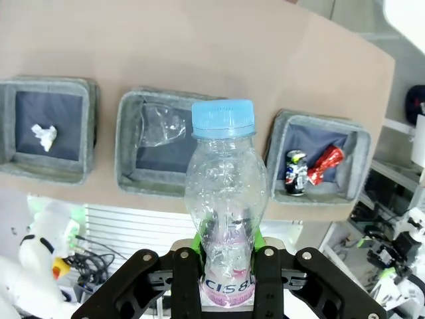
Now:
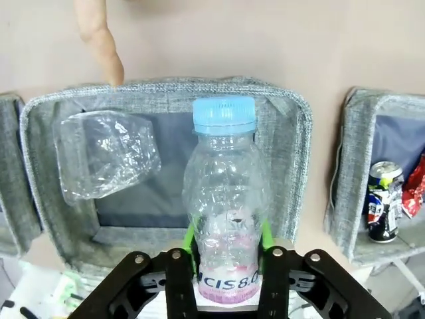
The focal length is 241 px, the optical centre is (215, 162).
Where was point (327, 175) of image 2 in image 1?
[262, 152]
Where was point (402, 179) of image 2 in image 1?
[305, 160]
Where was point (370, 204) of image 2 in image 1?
[287, 172]
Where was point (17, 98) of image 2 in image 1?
[96, 84]
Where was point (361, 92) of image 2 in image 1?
[285, 112]
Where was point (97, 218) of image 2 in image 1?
[135, 163]
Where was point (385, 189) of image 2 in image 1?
[295, 163]
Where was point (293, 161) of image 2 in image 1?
hidden
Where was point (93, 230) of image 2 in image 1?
[130, 170]
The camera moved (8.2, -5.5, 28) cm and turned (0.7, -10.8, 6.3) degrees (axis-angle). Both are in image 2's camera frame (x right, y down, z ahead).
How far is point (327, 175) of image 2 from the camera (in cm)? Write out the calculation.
Same point in image 1: (262, 152)
Lens distortion: too large to triangulate
Depth by eye ≈ 30.4 cm
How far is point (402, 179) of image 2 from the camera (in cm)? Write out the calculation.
Same point in image 1: (305, 160)
Lens distortion: too large to triangulate
Depth by eye ≈ 26.3 cm
